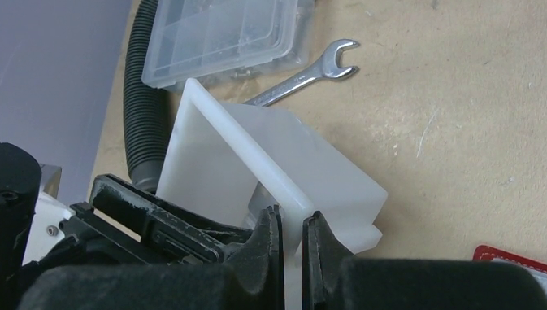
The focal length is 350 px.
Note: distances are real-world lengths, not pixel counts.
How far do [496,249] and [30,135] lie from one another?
545 mm

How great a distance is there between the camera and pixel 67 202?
0.517 metres

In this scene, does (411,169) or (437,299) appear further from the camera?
(411,169)

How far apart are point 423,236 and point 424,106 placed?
0.087 metres

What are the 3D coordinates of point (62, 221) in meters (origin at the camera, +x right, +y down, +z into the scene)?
(-0.113, 0.036, 0.199)

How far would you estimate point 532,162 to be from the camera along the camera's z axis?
7.34 inches

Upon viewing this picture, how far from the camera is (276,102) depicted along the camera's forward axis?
0.325m

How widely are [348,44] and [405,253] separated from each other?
16.8 cm

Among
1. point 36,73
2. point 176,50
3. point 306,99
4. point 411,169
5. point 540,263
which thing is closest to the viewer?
point 540,263

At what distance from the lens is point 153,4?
17.21 inches

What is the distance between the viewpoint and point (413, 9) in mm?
257

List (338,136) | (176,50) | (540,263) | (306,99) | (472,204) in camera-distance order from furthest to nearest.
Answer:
(176,50)
(306,99)
(338,136)
(472,204)
(540,263)

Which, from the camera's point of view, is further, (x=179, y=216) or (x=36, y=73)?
(x=36, y=73)

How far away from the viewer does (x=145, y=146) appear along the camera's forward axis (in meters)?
0.373

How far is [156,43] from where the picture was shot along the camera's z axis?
0.401 m

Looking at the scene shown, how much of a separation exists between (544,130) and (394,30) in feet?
0.419

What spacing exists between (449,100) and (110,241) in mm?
218

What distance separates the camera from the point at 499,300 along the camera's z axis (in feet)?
0.101

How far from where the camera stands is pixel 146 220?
0.197 m

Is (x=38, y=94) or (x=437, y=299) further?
(x=38, y=94)

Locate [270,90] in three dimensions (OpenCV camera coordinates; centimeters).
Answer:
(-0.2, -6.0, 33.0)

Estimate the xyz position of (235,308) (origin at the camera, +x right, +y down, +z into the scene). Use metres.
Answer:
(-0.005, 0.019, 0.044)

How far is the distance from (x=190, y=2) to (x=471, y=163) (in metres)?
0.321
